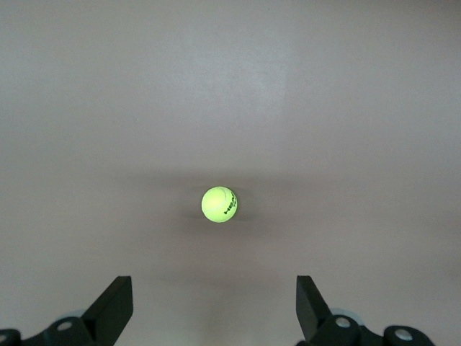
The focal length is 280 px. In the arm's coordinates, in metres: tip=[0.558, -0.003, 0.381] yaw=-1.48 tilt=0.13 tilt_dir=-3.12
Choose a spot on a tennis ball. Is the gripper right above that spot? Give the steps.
Tennis ball: pixel (220, 200)
Spot straight below the gripper: (229, 164)
Gap right in the picture ≈ -0.016 m
Gap up in the picture ≈ -0.050 m
Picture right, in the arm's axes = (cos(yaw), sin(yaw)) = (cos(-1.48), sin(-1.48)) = (0.091, -0.996)
Picture up, in the arm's axes = (-sin(yaw), cos(yaw)) = (0.996, 0.091)
Move = gap right · picture right + gap up · picture up = -0.016 · (0.091, -0.996) + (-0.050) · (0.996, 0.091) = (-0.051, 0.011) m
New position = tip + move = (0.558, -0.003) + (-0.051, 0.011) = (0.507, 0.008) m
Length of the move = √((-0.051)² + 0.011²) = 0.052 m
Lined up (within 0.02 m)? 0.052 ≥ 0.02, so no
